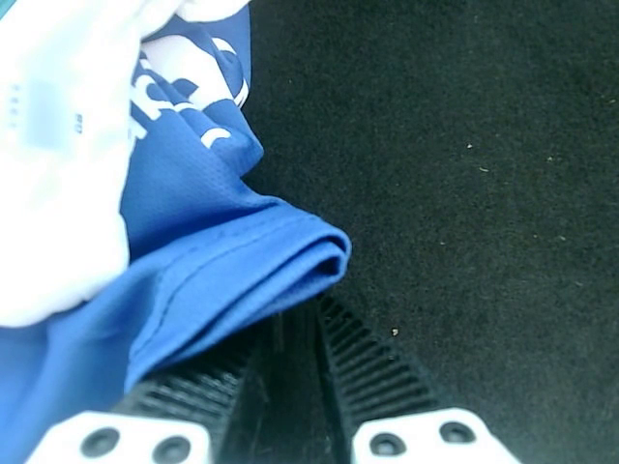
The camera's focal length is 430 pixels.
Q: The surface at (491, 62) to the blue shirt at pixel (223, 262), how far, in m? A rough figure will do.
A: Approximately 0.11 metres.
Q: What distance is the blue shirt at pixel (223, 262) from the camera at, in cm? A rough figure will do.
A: It's about 10 centimetres away.
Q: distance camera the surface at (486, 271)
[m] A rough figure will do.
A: Maybe 0.13 metres.
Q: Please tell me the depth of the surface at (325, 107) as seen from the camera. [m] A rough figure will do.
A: The surface at (325, 107) sits about 0.15 metres away.
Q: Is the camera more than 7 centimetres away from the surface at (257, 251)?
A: yes
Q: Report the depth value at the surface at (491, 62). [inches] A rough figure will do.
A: It's 6 inches away.
